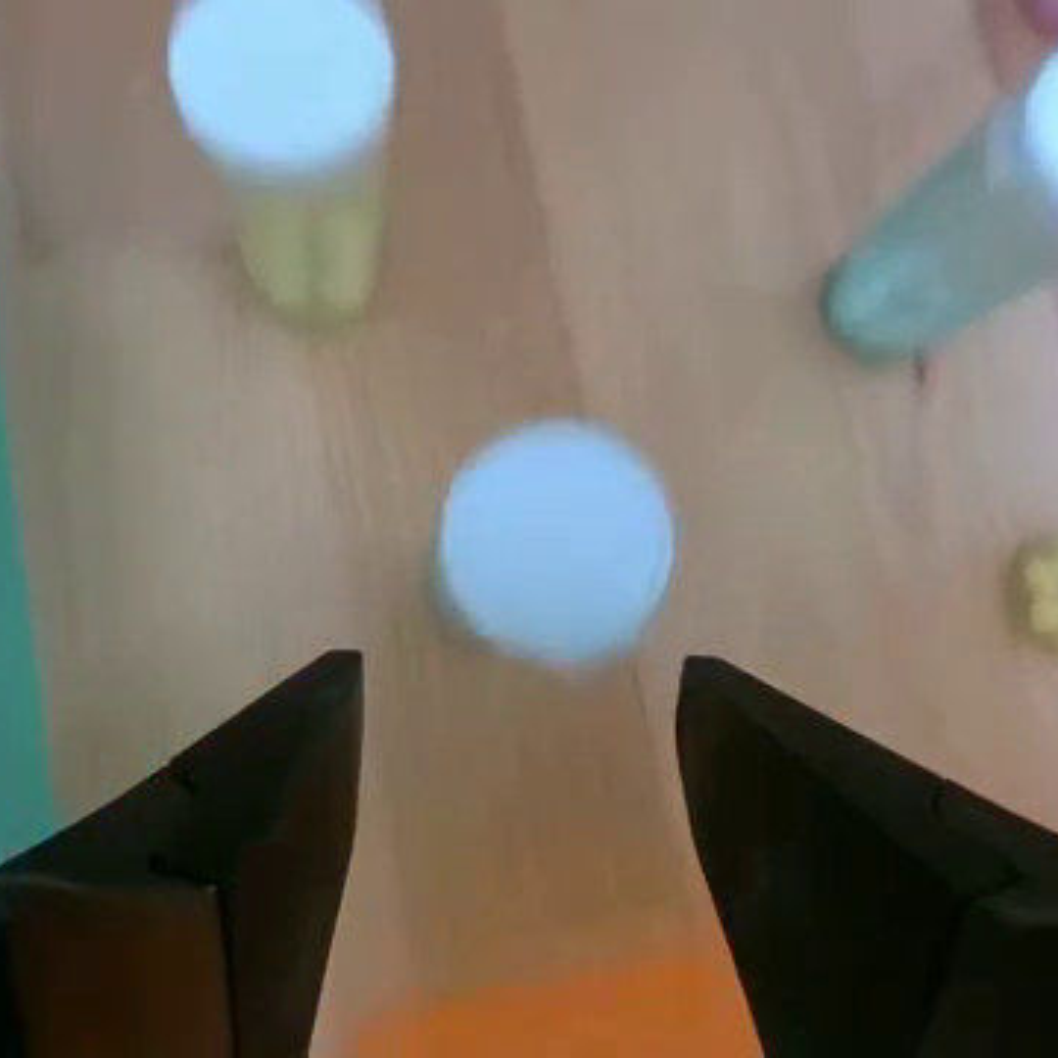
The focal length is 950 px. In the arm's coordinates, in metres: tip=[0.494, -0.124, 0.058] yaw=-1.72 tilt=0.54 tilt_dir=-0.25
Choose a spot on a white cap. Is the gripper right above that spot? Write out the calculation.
White cap: at (556, 548)
Spot straight below the gripper: (481, 711)
Error right in the image ≈ 0.002 m
Error up in the image ≈ 0.016 m
Image right, in the arm's axes = (cos(yaw), sin(yaw)) = (cos(-1.72), sin(-1.72)) = (-0.149, -0.989)
Image up, in the arm's axes = (-sin(yaw), cos(yaw)) = (0.989, -0.149)
Move = error right × image right + error up × image up = 0.002 × (-0.149, -0.989) + 0.016 × (0.989, -0.149) = (0.016, -0.004) m
Target = tip + move = (0.494, -0.124) + (0.016, -0.004) = (0.510, -0.128) m
Length of the move = √(0.016² + (-0.004)²) = 0.016 m
Lined up (within 0.02 m)? 0.016 < 0.02, so yes
